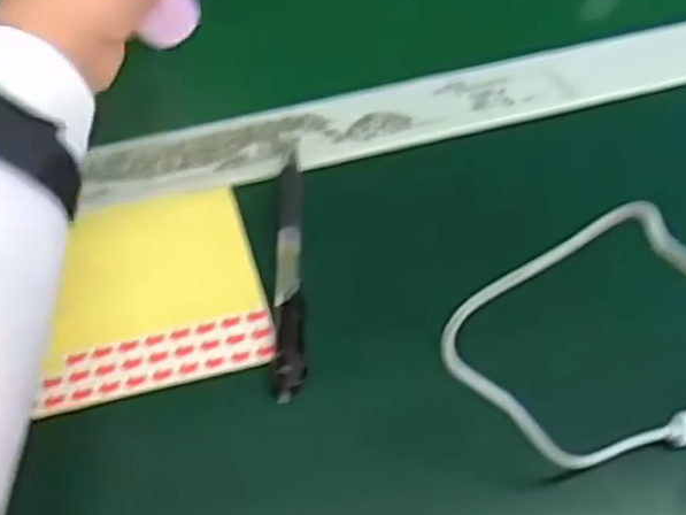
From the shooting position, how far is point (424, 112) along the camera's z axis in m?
0.47

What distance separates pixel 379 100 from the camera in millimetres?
481

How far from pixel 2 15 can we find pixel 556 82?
1.014 feet

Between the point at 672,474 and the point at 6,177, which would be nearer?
the point at 6,177

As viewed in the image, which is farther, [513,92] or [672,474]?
[513,92]

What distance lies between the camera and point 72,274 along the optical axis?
1.301ft

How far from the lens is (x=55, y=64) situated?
30.3 centimetres

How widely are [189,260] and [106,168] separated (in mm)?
67

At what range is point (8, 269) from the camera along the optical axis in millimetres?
274

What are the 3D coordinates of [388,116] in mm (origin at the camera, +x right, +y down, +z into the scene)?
(24, -77, 468)

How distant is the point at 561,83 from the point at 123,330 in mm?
284

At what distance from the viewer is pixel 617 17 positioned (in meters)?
0.74

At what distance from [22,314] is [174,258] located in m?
0.14

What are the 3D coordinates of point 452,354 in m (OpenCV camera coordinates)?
(0.040, 0.036, 0.312)

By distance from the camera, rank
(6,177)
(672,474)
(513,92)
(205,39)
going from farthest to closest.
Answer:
1. (205,39)
2. (513,92)
3. (672,474)
4. (6,177)

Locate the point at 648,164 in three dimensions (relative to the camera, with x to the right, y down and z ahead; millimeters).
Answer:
(178, -54, 509)

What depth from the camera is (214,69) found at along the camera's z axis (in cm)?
90.7

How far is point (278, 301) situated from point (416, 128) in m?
0.14

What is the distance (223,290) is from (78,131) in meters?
0.12

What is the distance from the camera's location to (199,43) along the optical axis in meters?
0.90

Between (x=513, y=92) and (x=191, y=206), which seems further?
(x=513, y=92)

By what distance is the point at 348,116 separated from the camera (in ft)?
1.52

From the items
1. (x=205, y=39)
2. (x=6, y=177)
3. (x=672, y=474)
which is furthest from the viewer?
(x=205, y=39)
